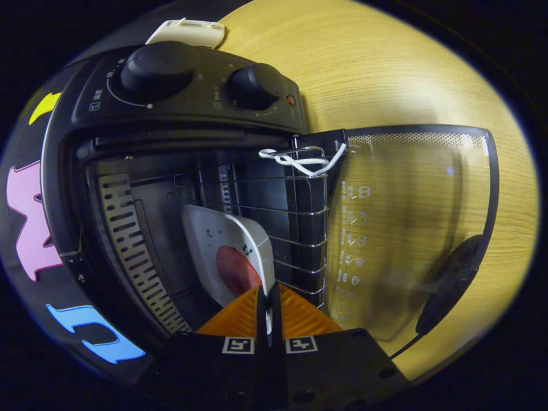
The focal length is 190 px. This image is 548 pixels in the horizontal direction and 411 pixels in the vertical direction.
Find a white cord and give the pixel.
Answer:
(302, 165)

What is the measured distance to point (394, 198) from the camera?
0.13 metres

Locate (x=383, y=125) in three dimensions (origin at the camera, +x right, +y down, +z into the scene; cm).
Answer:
(9.2, -7.8, 12.5)

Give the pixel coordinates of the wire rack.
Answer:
(294,222)

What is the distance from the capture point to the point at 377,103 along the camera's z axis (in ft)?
0.40

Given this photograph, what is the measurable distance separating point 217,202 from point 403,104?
240 millimetres

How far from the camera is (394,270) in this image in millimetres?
139

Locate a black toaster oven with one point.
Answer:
(71,188)

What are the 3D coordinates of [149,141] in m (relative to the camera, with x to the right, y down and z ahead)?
(-0.057, -0.035, 0.068)

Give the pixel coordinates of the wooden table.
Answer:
(385, 74)

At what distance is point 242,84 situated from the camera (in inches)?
3.27

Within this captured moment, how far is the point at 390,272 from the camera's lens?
0.465 feet

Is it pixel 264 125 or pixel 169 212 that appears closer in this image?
pixel 264 125

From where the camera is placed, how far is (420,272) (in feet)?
0.40

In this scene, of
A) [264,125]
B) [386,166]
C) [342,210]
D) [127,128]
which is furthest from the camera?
[342,210]

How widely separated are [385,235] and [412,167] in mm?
71

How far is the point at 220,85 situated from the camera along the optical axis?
0.268 ft

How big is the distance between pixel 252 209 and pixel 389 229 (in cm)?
13.8

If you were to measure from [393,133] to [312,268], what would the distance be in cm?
15.0

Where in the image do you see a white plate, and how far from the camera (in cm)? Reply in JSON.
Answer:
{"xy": [220, 240], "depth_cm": 16.5}

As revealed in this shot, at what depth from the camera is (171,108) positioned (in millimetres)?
66

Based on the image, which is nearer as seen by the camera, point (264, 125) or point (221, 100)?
point (221, 100)
